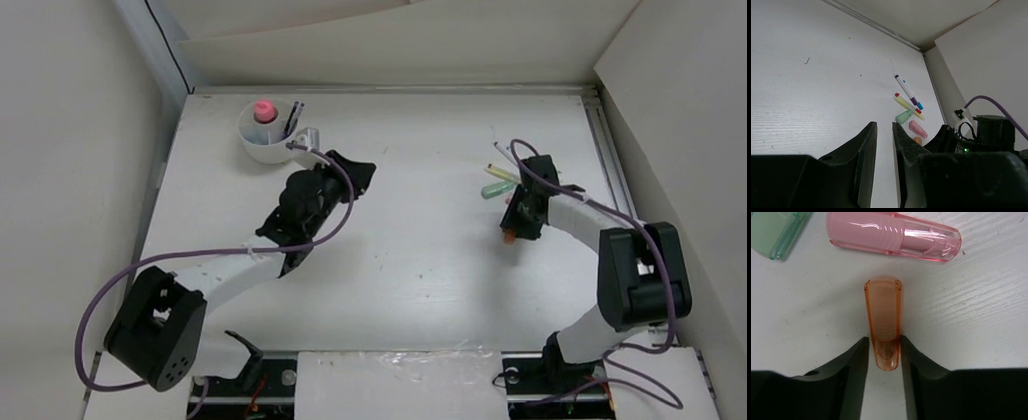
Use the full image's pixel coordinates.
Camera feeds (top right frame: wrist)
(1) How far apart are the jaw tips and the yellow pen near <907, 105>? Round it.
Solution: approx. 39 cm
